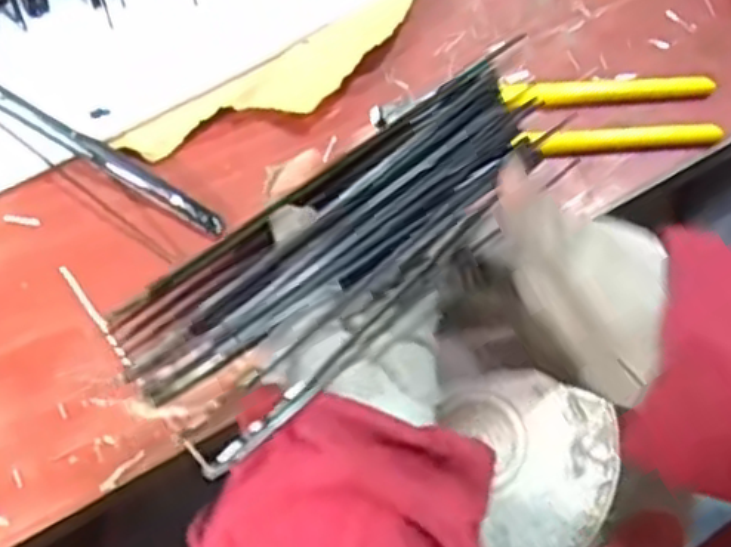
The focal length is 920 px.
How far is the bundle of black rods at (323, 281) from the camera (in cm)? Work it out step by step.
Edge pixels: (149, 406), (539, 100)
Actual span: about 19.9 cm
Span in pixels = sqrt((539 - 149)^2 + (406 - 100)^2) = 496 px
Depth = focal length * actual span / span in pixels = 920 * 19.9 / 496 = 36.9 cm
